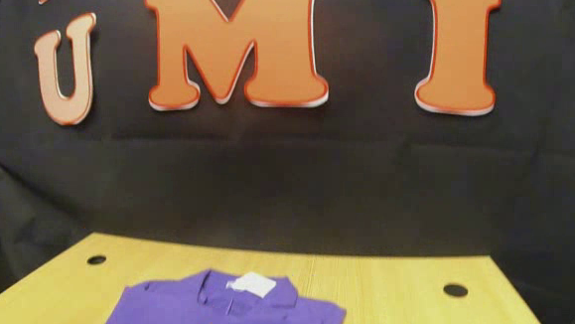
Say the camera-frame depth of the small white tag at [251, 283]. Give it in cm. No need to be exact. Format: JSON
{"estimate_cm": 56}

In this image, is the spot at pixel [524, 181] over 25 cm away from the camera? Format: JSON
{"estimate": true}

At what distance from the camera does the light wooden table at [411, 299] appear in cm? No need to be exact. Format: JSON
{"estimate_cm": 50}

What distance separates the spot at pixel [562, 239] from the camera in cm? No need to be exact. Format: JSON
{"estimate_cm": 52}

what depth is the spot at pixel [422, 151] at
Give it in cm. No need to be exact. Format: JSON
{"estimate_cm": 55}

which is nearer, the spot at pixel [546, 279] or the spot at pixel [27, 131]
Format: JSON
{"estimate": "spot at pixel [546, 279]"}

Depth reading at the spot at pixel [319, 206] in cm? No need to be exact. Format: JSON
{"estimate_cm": 63}

